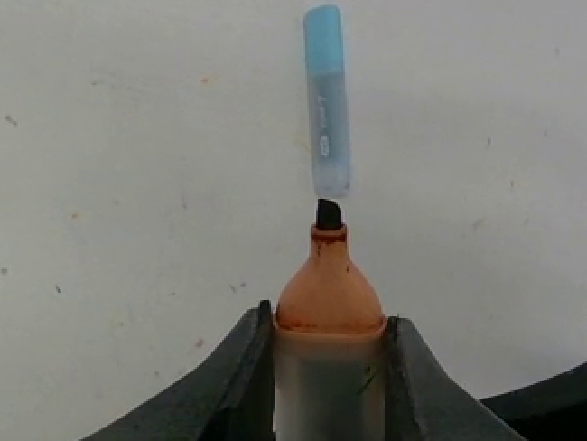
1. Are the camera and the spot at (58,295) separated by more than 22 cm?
Yes
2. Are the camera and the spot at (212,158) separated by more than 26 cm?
Yes
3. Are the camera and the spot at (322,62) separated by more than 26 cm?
Yes
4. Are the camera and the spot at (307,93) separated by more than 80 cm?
No
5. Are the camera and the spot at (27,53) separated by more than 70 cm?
No
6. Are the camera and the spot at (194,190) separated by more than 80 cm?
No
